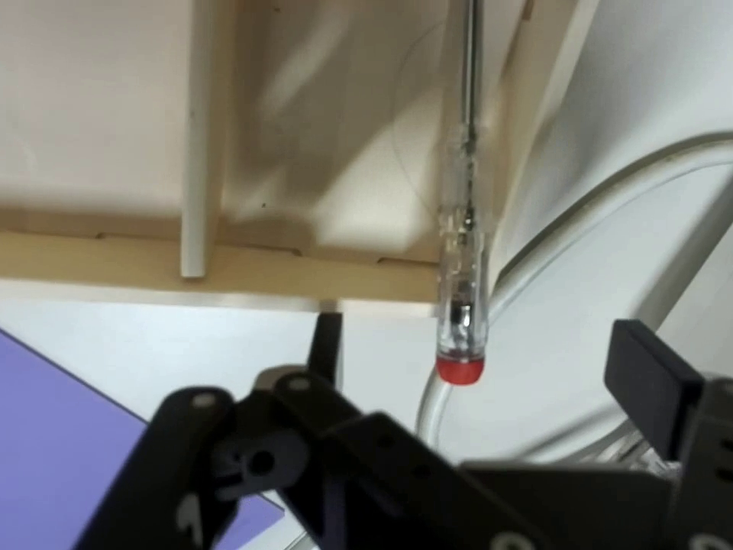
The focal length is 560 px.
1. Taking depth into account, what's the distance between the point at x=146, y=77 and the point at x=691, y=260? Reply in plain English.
From the point at x=146, y=77 to the point at x=691, y=260 it is 8.2 inches.
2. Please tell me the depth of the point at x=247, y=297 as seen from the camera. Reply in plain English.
Looking through the camera, the point at x=247, y=297 is about 6.4 inches away.
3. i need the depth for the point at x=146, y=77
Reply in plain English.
Seen from the camera, the point at x=146, y=77 lies at a depth of 5.9 inches.
